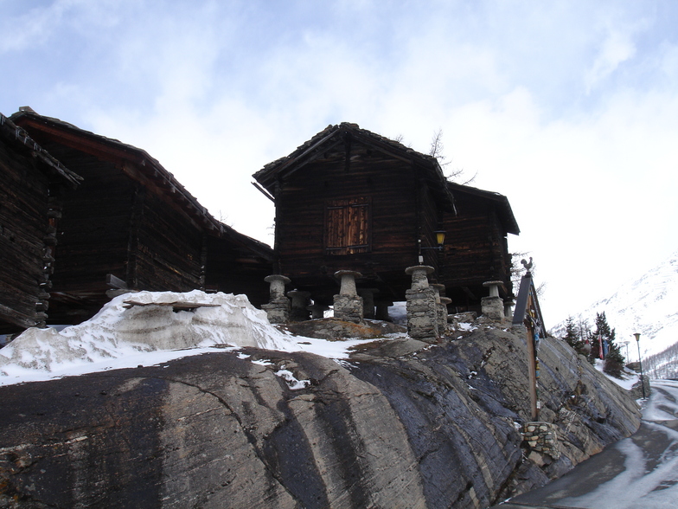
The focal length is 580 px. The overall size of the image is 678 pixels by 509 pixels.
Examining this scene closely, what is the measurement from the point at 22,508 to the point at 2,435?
0.80 meters

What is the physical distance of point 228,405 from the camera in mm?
7156

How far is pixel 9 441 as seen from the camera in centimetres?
551

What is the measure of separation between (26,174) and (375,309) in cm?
1378

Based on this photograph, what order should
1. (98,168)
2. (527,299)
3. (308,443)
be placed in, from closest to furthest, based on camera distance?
1. (308,443)
2. (527,299)
3. (98,168)

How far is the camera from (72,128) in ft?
44.9

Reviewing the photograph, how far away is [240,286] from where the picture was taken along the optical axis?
20.0 metres

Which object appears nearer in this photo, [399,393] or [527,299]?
[399,393]

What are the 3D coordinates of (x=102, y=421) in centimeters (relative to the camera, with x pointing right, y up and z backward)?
(-253, -178, -616)

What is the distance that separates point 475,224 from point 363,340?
354 inches

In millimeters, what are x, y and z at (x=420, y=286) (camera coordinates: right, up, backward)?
(2396, -951, -16891)

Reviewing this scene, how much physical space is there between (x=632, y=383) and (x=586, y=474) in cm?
2674

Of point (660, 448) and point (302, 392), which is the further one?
point (660, 448)

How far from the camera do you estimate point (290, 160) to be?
61.0 feet

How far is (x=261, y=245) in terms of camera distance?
1859cm

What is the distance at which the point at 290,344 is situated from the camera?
1235 cm

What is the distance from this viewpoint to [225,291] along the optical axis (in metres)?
19.7

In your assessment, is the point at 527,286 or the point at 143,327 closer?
the point at 143,327

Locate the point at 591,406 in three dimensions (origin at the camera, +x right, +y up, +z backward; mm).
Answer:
(6783, -4070, -15445)

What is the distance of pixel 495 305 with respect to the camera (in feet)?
68.5

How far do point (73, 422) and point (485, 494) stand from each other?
6203 mm

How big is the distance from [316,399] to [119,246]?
26.3ft

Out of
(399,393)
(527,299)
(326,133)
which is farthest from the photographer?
(326,133)
